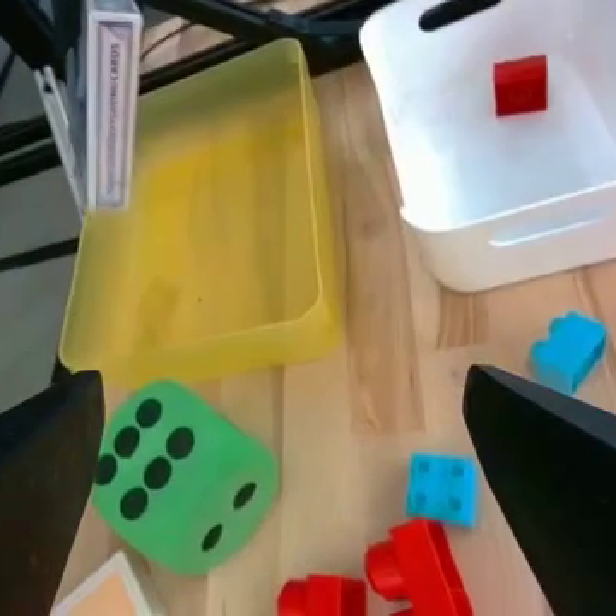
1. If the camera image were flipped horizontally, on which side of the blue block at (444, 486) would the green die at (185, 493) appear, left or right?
right
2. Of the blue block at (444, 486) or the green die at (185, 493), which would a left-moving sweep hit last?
the green die
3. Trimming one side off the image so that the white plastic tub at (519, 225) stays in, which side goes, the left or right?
left
